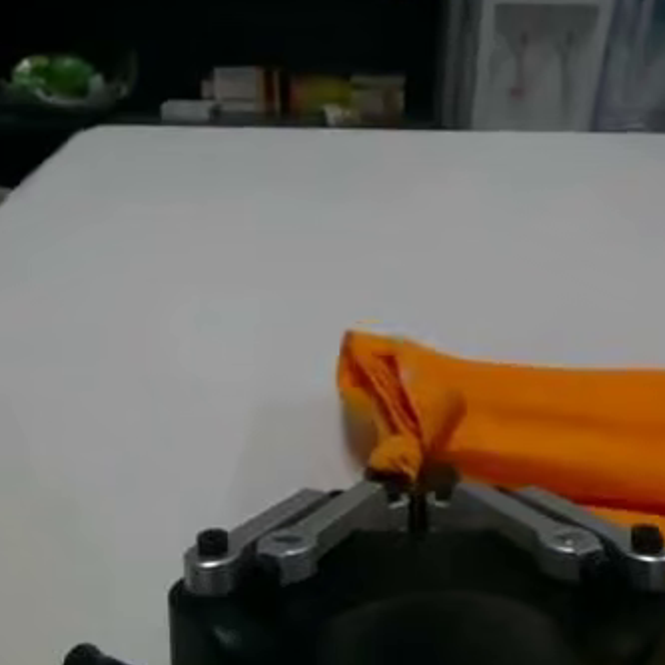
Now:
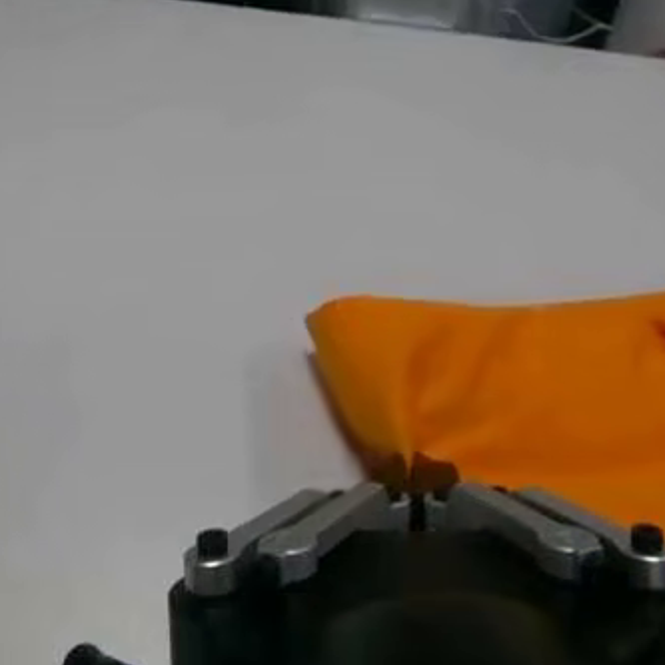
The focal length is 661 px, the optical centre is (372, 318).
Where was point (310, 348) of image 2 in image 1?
[336, 392]
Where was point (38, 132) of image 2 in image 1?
[146, 235]
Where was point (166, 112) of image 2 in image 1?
[252, 215]
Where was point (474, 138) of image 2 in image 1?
[534, 220]
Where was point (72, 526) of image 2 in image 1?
[97, 527]
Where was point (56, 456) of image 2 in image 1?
[98, 472]
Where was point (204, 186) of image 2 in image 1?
[271, 269]
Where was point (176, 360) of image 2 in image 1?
[214, 402]
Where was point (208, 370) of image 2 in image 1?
[240, 411]
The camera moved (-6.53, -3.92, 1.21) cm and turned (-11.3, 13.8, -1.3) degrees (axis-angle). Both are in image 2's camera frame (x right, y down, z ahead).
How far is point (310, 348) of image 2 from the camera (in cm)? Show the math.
In image 1: (336, 392)
Lens distortion: small
Without the rotation = (336, 392) rotated by (11.3, -13.8, 1.3) degrees = (170, 258)
Parallax in x = 170 - 310 = -140 px
Pixels from centre = 170 - 372 = -202 px
Depth = (focal length * move right - pixels from centre * move ahead) / parallax = (661 * (-6.53) - (-202) * 1.21) / (-140) = (-4316.33 - (-244.42)) / (-140) = -4071.91 / (-140) = 29.1 cm
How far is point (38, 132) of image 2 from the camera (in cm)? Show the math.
In image 1: (146, 235)
Lens distortion: small
Without the rotation = (146, 235) rotated by (11.3, -13.8, 1.3) degrees = (-66, 68)
Parallax in x = -66 - 38 = -104 px
Pixels from centre = -66 - 372 = -438 px
Depth = (focal length * move right - pixels from centre * move ahead) / parallax = (661 * (-6.53) - (-438) * 1.21) / (-104) = (-4316.33 - (-529.98)) / (-104) = -3786.35 / (-104) = 36.4 cm
